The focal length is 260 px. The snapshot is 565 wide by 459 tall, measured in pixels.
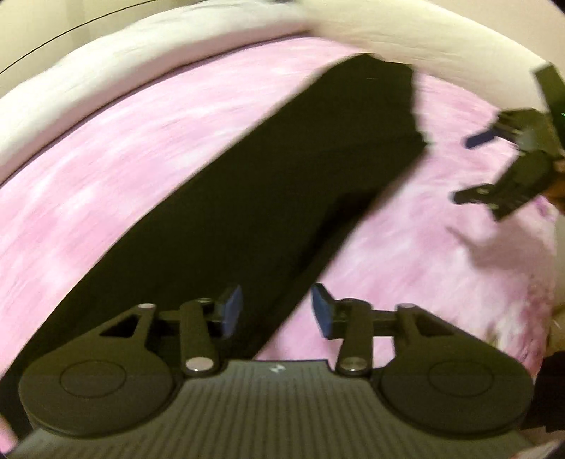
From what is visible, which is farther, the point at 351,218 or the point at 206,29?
the point at 206,29

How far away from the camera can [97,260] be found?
26.4 cm

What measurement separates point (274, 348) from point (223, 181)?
213mm

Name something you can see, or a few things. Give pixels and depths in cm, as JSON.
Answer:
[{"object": "pink mottled bedspread", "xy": [123, 184], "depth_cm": 34.4}, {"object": "long black garment", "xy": [268, 184], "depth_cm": 32.7}]

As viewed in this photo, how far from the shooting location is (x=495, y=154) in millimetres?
405

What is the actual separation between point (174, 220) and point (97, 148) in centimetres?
29.5

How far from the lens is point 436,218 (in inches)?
11.87

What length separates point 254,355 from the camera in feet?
0.67

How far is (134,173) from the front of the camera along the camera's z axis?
0.36m

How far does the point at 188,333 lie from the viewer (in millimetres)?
75

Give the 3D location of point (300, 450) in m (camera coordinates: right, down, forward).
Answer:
(0.004, 0.043, 0.037)

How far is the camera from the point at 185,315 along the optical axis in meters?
0.09

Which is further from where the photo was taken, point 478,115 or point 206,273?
point 478,115

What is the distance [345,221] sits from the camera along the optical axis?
0.30 meters

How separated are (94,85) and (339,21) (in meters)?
0.85

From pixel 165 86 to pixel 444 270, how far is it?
697 millimetres

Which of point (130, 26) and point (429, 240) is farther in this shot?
point (130, 26)

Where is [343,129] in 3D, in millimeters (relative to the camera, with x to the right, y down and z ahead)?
(101, -162, 404)
